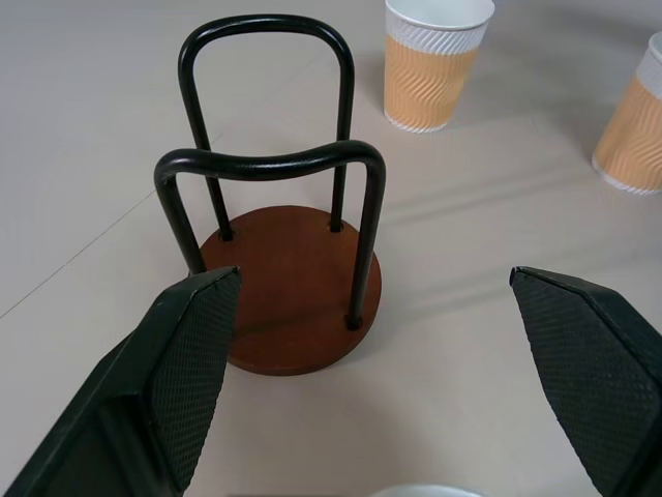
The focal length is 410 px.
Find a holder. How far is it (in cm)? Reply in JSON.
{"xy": [295, 253], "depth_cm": 23.3}
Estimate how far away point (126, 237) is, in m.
0.25
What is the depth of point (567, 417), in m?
0.08
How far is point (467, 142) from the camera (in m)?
0.31
